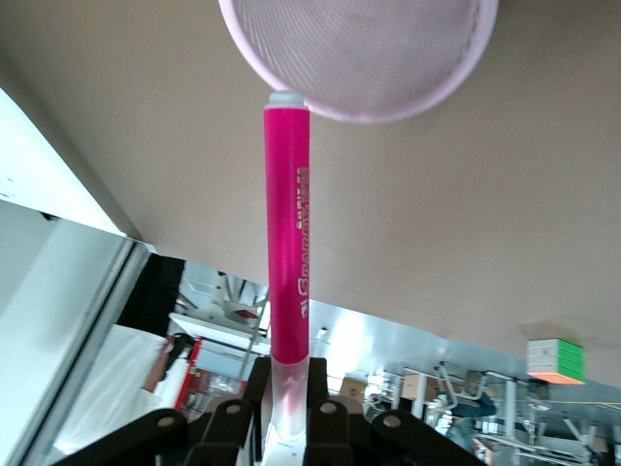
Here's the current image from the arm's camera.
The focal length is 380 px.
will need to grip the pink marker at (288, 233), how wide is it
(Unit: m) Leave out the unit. 0.014
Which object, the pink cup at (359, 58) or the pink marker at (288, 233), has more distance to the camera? pink cup
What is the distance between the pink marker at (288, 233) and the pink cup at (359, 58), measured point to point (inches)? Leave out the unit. 3.6
